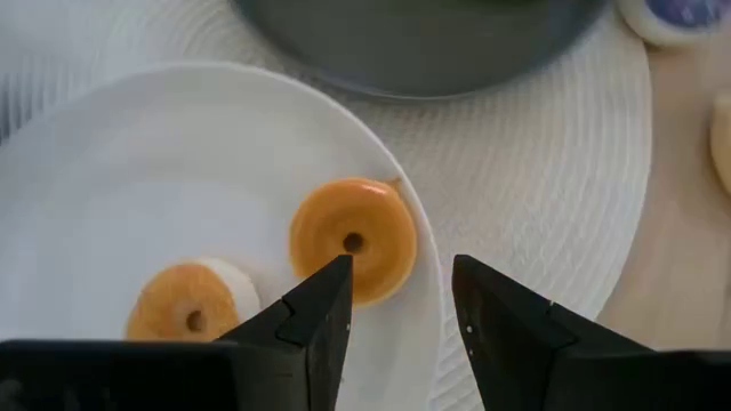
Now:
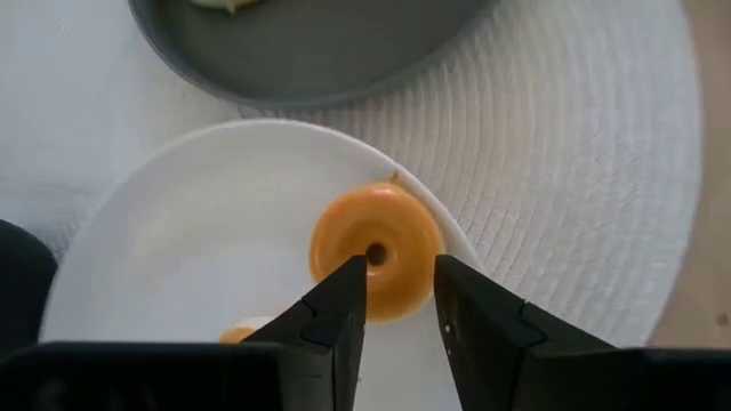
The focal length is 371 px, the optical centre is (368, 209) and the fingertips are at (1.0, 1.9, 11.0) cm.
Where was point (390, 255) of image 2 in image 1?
[367, 247]
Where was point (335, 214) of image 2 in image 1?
[325, 195]
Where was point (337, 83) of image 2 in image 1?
[370, 78]
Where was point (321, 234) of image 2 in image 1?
[307, 210]
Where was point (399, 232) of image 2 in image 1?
[383, 230]
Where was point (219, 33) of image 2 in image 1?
out of view
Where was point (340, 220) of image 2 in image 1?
[329, 203]
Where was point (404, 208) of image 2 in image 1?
[395, 212]
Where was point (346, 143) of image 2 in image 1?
[359, 131]
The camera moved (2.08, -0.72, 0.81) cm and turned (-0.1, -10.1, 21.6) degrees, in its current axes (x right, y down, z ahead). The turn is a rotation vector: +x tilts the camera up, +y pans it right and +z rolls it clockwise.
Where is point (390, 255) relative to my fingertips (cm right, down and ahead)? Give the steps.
Same point in image 1: (367, 247)
Lens distortion: small
Corrected for the turn = (367, 247) rotated by (0.1, 10.1, -21.6) degrees = (446, 232)
Parallax in x = 446 - 390 = 56 px
Pixels from centre = 446 - 368 = 78 px
Depth = (focal length × move right - pixels from centre × move ahead) / parallax = (371 × 2.08 - 78 × 0.81) / 56 = (771.68 - 63.18) / 56 = 708.5 / 56 = 12.7 cm
Right of the camera = (x - centre x) × depth / focal length = (390 - 368) × 12.7 / 371 = 0.8 cm
Down from the camera = (y - centre y) × depth / focal length = (255 - 209) × 12.7 / 371 = 1.6 cm
Offset = (right, down, depth) - fingertips = (0.8, 1.6, 12.7) - (1.0, 1.9, 11.0) = (-0.2, -0.3, 1.7) cm
Would the fingertips close on that exact spot? no
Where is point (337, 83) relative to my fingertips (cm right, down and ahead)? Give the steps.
Same point in image 1: (370, 78)
Lens distortion: small
Corrected for the turn = (370, 78) rotated by (0.1, 10.1, -21.6) degrees = (385, 73)
Parallax in x = 385 - 337 = 48 px
Pixels from centre = 385 - 368 = 17 px
Depth = (focal length × move right - pixels from centre × move ahead) / parallax = (371 × 2.08 - 17 × 0.81) / 48 = (771.68 - 13.77) / 48 = 757.91 / 48 = 15.8 cm
Right of the camera = (x - centre x) × depth / focal length = (337 - 368) × 15.8 / 371 = -1.3 cm
Down from the camera = (y - centre y) × depth / focal length = (83 - 209) × 15.8 / 371 = -5.4 cm
Offset = (right, down, depth) - fingertips = (-1.3, -5.4, 15.8) - (1.0, 1.9, 11.0) = (-2.3, -7.3, 4.8) cm
Would the fingertips close on that exact spot? no
